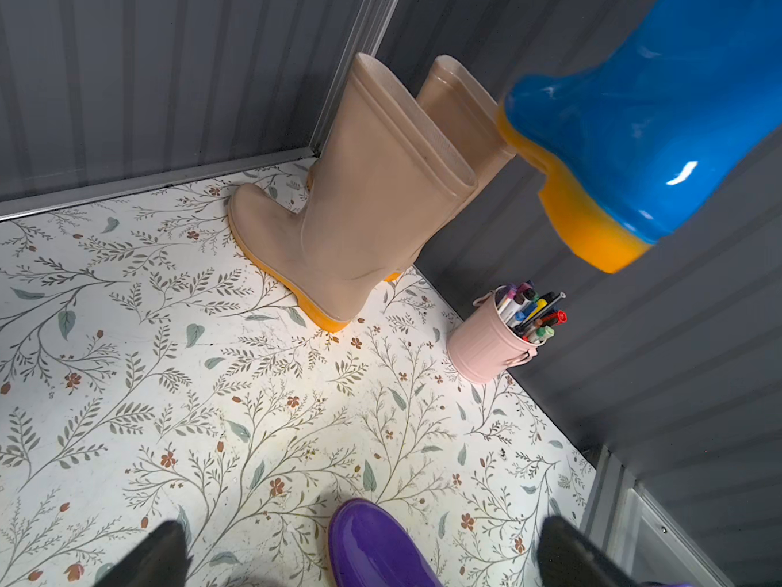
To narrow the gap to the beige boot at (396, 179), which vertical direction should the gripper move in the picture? up
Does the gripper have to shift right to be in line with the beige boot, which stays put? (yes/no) yes
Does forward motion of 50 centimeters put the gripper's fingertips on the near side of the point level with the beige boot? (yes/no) no
